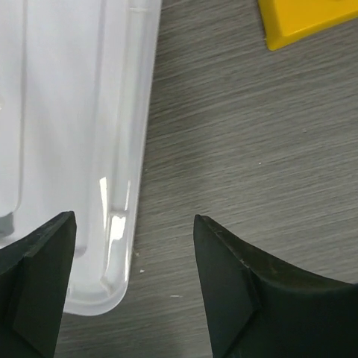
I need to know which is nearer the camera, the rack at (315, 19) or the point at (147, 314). The rack at (315, 19), it seems.
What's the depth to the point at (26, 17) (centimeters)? About 19.9cm.
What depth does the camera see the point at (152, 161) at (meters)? That's 0.226m.
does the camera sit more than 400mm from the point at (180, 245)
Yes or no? No.
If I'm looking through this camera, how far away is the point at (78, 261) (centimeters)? Close to 23.5cm.
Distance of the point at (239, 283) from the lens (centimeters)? The depth is 8.2cm.
